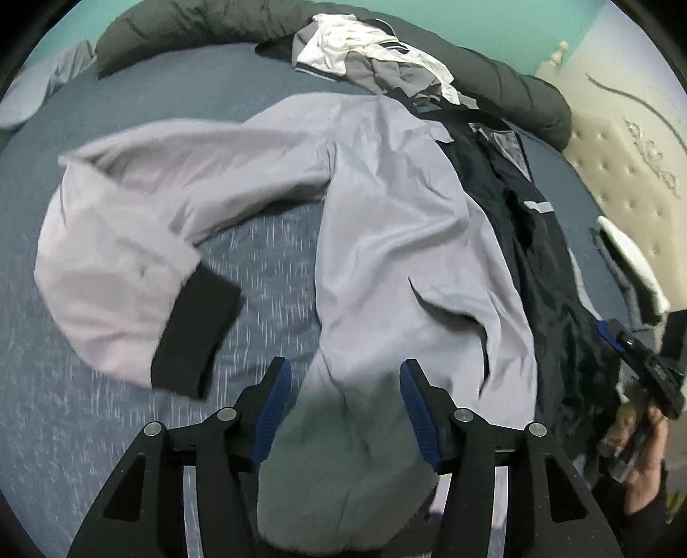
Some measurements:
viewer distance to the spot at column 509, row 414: 16.1 cm.
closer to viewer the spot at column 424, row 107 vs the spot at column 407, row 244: The spot at column 407, row 244.
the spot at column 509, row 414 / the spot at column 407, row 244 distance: 16.3 cm.
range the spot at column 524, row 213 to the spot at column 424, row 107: 36.8 cm.
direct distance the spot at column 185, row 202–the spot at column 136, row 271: 7.6 cm.
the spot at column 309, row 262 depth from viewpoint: 22.1 cm.
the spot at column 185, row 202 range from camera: 17.5 cm.
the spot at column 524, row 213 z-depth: 31.1 cm.
